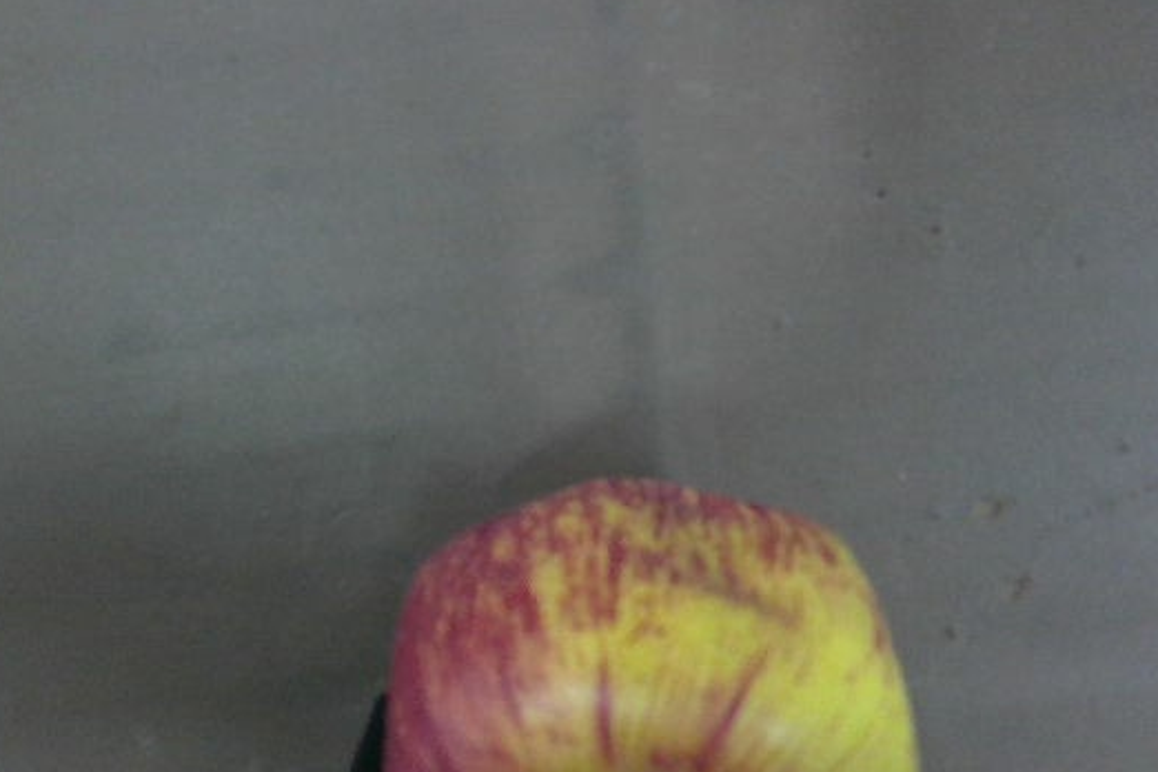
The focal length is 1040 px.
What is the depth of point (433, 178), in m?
0.152
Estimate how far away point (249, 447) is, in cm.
16.2
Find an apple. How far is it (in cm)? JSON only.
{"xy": [651, 739], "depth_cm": 10.4}
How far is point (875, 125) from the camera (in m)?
0.150
